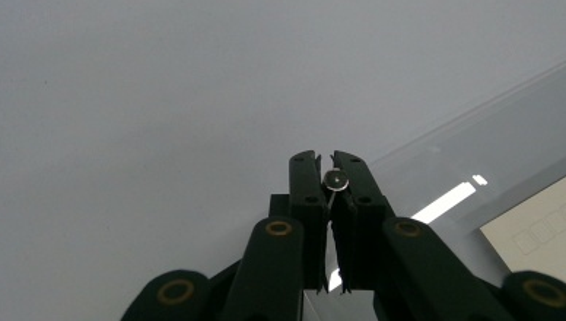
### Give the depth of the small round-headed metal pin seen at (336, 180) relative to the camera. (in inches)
about 3.6 inches

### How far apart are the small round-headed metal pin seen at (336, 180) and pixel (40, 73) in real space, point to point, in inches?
about 5.8 inches

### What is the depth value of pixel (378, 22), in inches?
about 7.0 inches

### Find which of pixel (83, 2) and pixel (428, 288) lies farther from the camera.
pixel (83, 2)

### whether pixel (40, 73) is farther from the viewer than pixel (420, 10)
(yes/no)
no

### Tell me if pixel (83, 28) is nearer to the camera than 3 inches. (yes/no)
no

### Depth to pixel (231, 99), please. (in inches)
about 6.1 inches

